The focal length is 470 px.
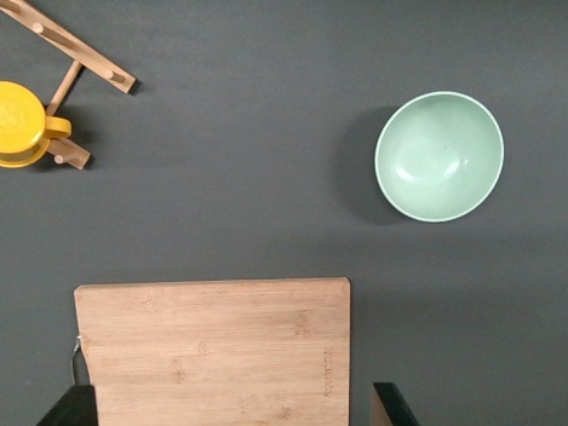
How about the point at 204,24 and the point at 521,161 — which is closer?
the point at 204,24

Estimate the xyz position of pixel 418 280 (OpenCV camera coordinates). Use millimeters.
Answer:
(164, 83, 578)

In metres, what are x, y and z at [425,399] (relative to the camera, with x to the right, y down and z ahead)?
(0.185, 0.245, 0.607)

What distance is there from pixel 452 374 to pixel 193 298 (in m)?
0.346

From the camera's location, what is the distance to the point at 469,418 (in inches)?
24.20

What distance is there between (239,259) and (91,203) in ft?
0.610

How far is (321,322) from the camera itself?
56.8 cm

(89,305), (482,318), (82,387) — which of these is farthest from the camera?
(482,318)

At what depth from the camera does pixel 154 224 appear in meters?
0.551

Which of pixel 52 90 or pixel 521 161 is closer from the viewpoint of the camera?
pixel 52 90

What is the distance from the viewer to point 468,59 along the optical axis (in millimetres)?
535

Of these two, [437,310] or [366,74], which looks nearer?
[366,74]

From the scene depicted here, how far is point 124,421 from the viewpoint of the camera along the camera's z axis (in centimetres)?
58.2

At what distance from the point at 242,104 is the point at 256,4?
0.349 feet

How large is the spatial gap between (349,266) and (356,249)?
2.3cm

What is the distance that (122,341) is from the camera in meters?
0.562

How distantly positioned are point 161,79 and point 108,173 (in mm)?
124

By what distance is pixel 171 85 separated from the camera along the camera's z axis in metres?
0.525

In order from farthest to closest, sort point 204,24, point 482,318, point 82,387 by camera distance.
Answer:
point 482,318 → point 204,24 → point 82,387

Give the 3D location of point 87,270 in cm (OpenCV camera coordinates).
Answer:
(-23.9, 7.0, 55.8)

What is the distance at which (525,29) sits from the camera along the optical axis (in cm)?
53.2

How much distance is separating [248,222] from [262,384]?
0.207 m

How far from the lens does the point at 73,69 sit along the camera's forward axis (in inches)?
20.01
